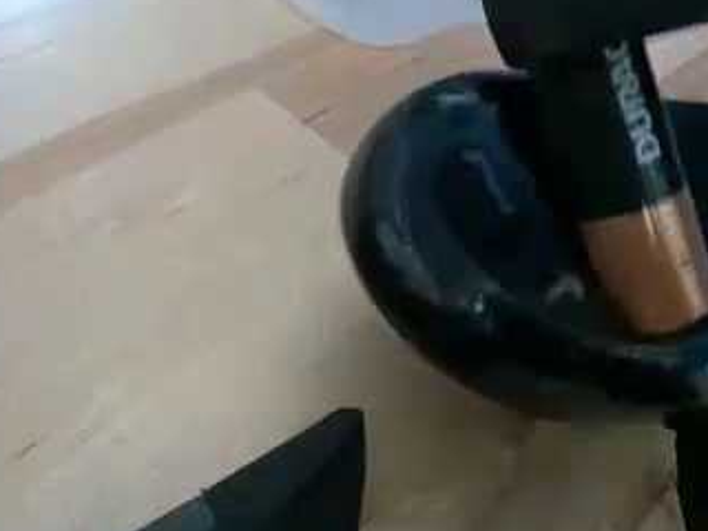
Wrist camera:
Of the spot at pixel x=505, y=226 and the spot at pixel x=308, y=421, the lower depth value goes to the spot at pixel x=505, y=226.
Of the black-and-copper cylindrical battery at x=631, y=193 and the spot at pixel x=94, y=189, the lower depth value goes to the black-and-copper cylindrical battery at x=631, y=193.
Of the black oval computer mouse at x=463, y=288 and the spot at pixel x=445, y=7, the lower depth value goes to the black oval computer mouse at x=463, y=288.
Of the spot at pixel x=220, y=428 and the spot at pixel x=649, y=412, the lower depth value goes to the spot at pixel x=649, y=412.
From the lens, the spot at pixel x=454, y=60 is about 0.194 meters away.
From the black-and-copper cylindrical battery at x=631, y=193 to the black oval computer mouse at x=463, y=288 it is 0.026 meters.
